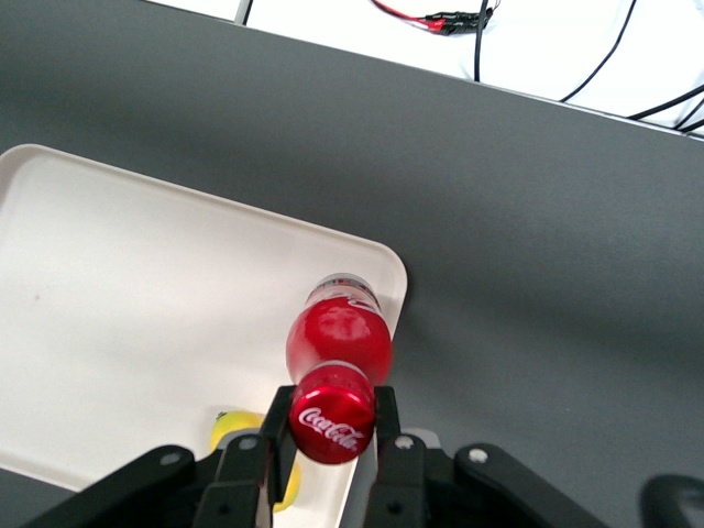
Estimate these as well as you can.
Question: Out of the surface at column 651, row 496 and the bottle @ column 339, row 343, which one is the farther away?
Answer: the surface at column 651, row 496

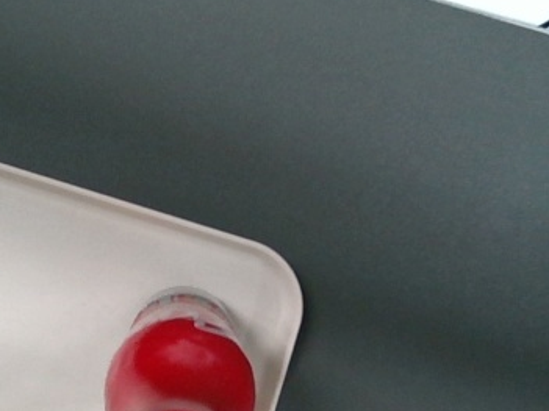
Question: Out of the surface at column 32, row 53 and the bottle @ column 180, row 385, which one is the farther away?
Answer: the surface at column 32, row 53

